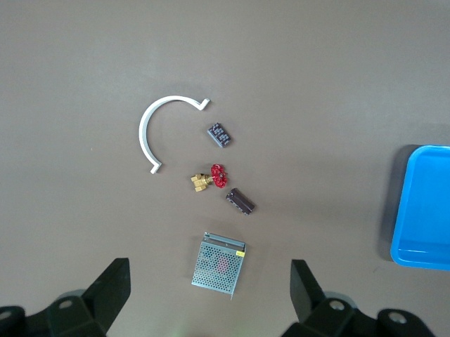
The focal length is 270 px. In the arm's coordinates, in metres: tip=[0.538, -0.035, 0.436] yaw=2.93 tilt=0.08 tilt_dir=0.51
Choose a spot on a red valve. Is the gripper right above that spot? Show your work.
Red valve: at (218, 171)
Going straight down, the gripper lands at: (235, 170)
Offset right in the image ≈ -0.035 m
Offset up in the image ≈ 0.005 m
Image right, in the arm's axes = (cos(yaw), sin(yaw)) = (cos(2.93), sin(2.93)) = (-0.978, 0.210)
Image up, in the arm's axes = (-sin(yaw), cos(yaw)) = (-0.210, -0.978)
Move = offset right * image right + offset up * image up = -0.035 * (-0.978, 0.210) + 0.005 * (-0.210, -0.978) = (0.033, -0.012) m
Target = tip + move = (0.538, -0.035) + (0.033, -0.012) = (0.571, -0.047) m
Distance to move = sqrt(0.033^2 + (-0.012)^2) = 0.035 m
Lined up (within 0.02 m)? 0.035 >= 0.02, so no
